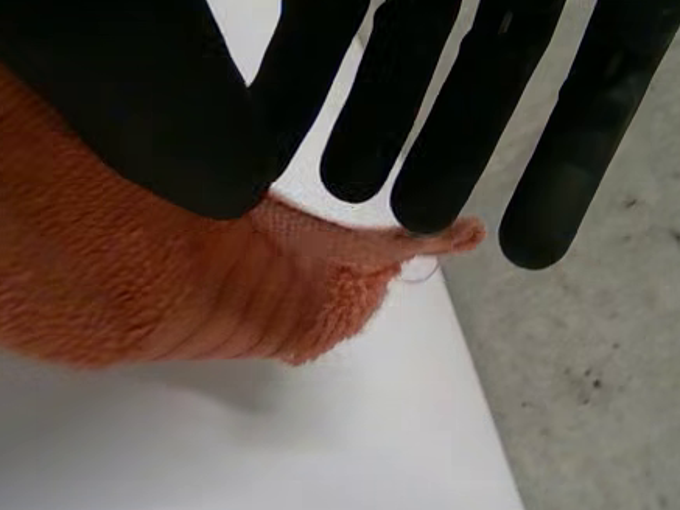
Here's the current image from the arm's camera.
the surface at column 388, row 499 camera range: 22.3 cm
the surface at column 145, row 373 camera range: 13.8 cm
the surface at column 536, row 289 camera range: 46.0 cm
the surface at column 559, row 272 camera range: 45.6 cm
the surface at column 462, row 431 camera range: 35.8 cm
